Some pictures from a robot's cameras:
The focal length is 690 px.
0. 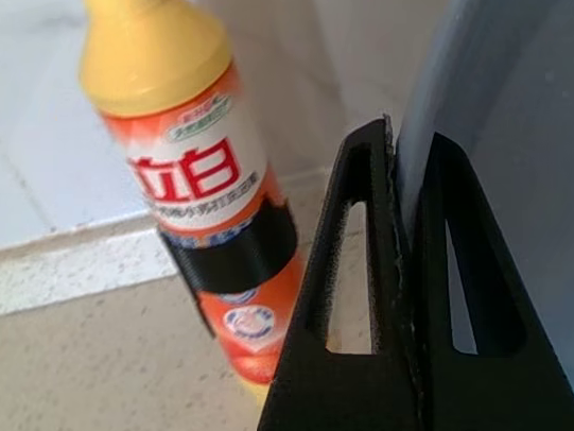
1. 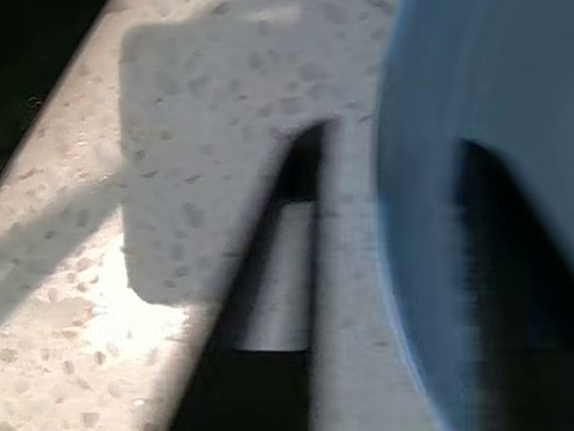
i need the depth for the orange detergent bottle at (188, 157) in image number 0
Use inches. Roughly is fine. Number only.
11
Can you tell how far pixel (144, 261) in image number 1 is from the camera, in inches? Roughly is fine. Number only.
5
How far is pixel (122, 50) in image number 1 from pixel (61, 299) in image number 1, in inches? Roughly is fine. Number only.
2
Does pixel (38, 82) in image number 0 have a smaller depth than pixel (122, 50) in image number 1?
No.
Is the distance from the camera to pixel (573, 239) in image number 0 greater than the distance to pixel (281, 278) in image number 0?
No.
